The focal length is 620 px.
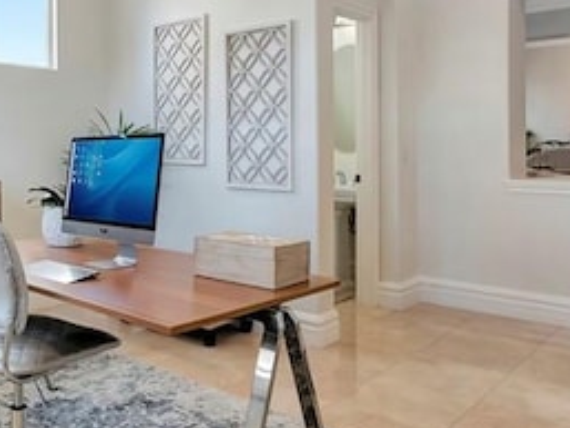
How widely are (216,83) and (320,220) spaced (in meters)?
1.16

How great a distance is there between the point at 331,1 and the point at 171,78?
4.02ft

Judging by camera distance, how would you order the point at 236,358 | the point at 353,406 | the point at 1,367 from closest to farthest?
the point at 1,367, the point at 353,406, the point at 236,358

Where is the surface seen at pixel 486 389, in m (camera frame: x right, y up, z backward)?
(0.91, -0.81, -3.29)

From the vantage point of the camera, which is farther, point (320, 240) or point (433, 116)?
point (433, 116)

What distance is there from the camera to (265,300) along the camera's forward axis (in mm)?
1749

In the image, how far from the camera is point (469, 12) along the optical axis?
4514 millimetres

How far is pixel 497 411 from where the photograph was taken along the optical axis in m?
3.04

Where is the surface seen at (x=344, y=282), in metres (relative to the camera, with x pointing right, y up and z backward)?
(0.42, -0.52, -5.13)

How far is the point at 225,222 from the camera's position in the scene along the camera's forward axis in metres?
4.10

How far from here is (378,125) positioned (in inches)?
183

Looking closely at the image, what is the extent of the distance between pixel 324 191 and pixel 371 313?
118 centimetres

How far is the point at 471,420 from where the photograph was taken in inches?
115

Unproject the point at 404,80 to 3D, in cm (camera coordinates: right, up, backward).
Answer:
(83, 98, -464)

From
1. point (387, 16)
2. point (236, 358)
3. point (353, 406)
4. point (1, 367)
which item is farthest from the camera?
point (387, 16)

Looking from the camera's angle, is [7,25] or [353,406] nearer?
[353,406]

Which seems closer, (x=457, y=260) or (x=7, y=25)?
(x=7, y=25)

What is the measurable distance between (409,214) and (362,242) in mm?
391

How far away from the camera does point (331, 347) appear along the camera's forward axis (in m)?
3.78

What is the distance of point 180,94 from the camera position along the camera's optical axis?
4205mm

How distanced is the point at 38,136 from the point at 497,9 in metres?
3.26

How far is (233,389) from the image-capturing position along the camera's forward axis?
3093mm

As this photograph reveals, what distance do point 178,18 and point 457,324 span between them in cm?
274
